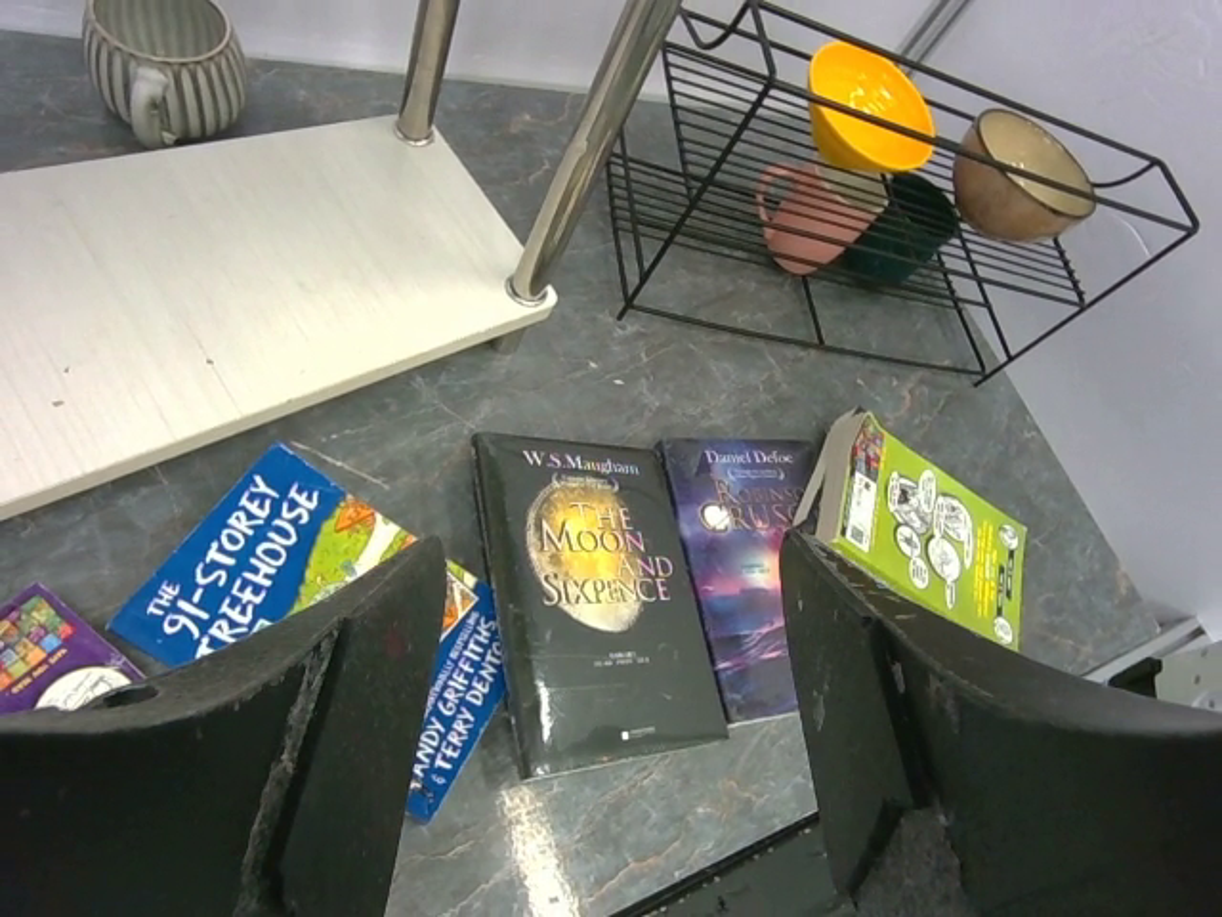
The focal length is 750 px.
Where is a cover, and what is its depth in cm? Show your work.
Location: (608, 669)
Endpoints: (569, 443), (625, 756)
Apparent span = sqrt((625 - 569)^2 + (756 - 443)^2) = 318 px
True span: about 21.0 cm
Depth = focal length * true span / apparent span = 750 * 21.0 / 318 = 49.5 cm
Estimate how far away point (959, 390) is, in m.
0.796
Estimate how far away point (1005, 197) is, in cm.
62.1
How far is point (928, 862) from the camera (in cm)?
7.9
